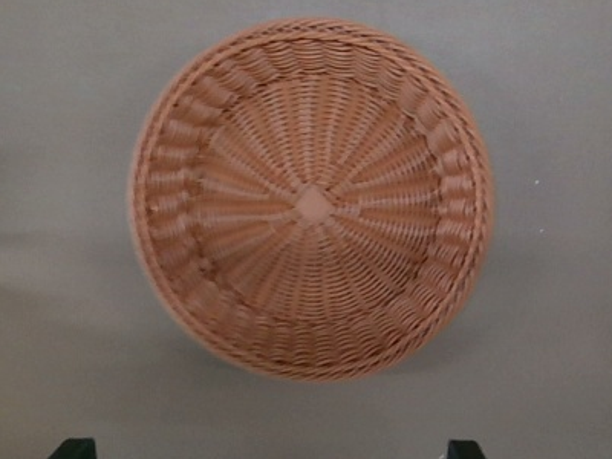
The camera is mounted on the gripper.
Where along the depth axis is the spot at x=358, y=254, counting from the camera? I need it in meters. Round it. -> 0.53 meters
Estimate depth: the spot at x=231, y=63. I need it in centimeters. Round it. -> 48 centimeters
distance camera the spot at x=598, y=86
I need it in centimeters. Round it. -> 49 centimeters
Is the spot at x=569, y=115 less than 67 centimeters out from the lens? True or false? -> true
